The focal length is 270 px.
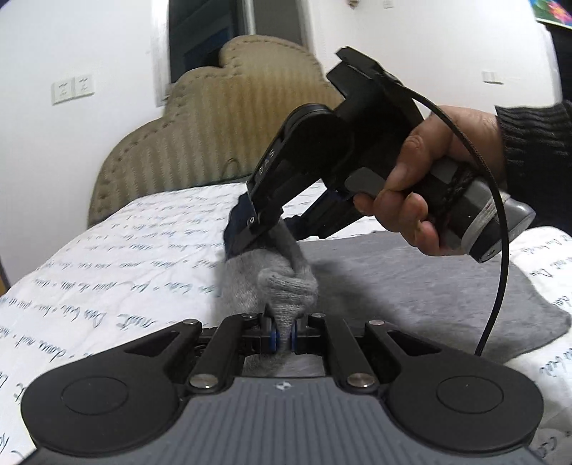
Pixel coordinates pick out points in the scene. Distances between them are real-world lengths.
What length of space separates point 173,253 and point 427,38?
2359 mm

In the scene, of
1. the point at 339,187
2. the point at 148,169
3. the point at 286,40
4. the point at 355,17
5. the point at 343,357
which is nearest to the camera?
the point at 343,357

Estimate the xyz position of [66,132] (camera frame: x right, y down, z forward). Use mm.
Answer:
(-778, -388, 661)

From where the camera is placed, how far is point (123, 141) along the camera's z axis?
32.44 inches

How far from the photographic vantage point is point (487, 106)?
4.546 feet

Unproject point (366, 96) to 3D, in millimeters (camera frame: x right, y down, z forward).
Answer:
(48, -84, 136)

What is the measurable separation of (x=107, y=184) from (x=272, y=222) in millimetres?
921

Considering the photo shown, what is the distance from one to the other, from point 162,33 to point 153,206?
2.764 feet

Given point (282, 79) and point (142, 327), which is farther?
point (282, 79)

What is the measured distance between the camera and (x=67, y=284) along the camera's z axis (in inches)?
11.95

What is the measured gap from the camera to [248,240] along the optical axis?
0.609 ft

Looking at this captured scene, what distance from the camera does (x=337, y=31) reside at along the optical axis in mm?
1586

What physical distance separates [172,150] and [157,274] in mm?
809

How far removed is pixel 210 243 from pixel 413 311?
0.328 m

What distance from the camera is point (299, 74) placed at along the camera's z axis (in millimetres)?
1373

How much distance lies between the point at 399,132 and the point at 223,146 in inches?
43.97

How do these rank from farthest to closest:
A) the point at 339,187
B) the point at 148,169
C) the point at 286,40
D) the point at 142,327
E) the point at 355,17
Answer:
1. the point at 355,17
2. the point at 286,40
3. the point at 148,169
4. the point at 142,327
5. the point at 339,187

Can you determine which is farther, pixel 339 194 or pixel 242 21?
pixel 242 21

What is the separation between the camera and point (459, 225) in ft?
0.383

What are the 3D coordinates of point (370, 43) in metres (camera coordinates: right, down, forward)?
(0.750, -1.714, 1.783)

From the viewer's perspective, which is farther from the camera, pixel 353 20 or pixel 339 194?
pixel 353 20

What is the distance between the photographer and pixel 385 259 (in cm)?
30.1

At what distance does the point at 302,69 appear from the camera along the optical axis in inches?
54.29
